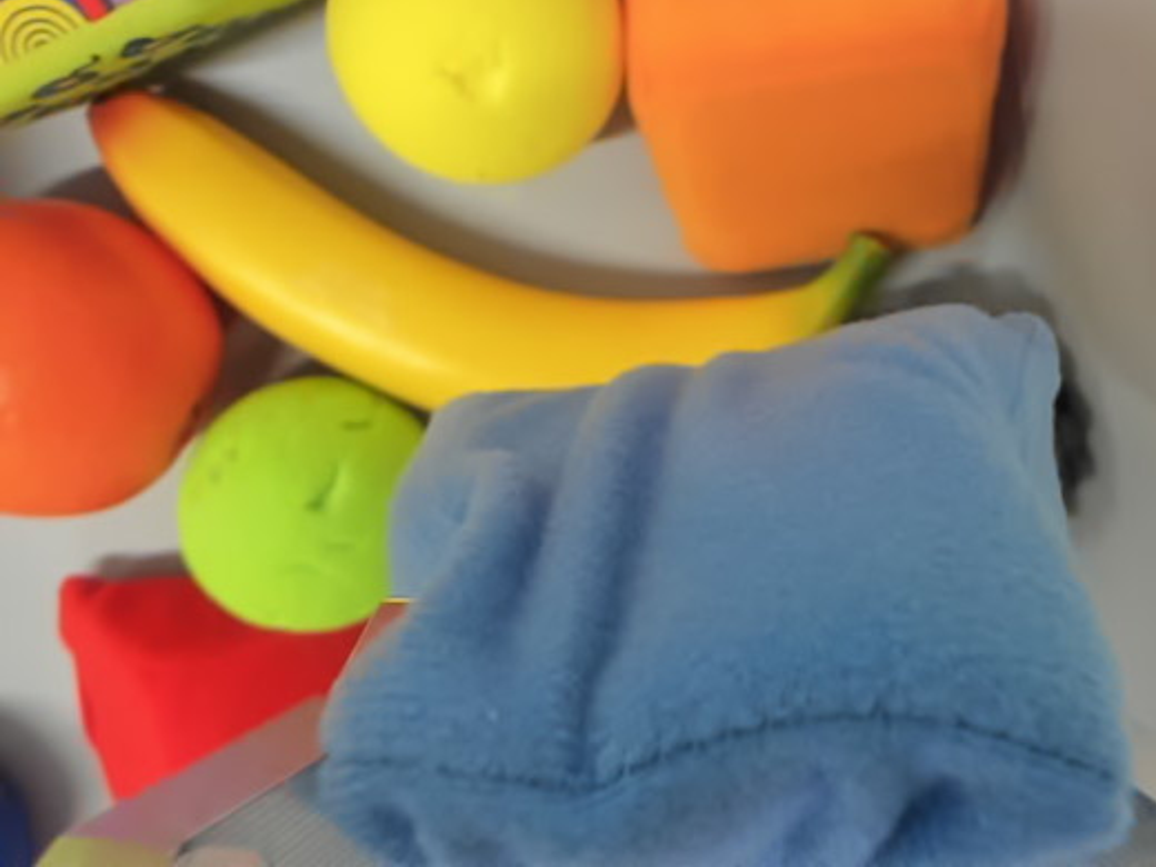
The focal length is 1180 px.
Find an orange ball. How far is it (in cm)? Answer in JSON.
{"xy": [112, 332], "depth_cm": 24.3}
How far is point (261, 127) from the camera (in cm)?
27.8
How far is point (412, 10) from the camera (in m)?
0.219
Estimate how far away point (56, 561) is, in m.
0.314
